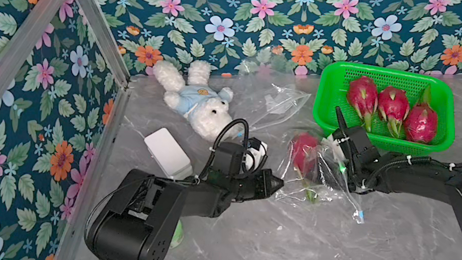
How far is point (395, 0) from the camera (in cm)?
104.6
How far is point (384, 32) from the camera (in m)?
1.132
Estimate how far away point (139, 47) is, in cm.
116.4
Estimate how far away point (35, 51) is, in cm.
85.0
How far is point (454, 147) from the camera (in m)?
0.953
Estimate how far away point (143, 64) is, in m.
1.218
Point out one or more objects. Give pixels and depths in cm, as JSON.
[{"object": "white plush bear toy", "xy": [193, 95], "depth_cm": 105.4}]
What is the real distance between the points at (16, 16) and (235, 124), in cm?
51.7
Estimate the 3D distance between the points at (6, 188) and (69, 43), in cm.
39.9
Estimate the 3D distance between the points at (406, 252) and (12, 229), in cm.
87.0
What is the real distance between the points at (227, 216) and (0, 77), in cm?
55.5
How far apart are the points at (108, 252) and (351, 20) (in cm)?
87.2
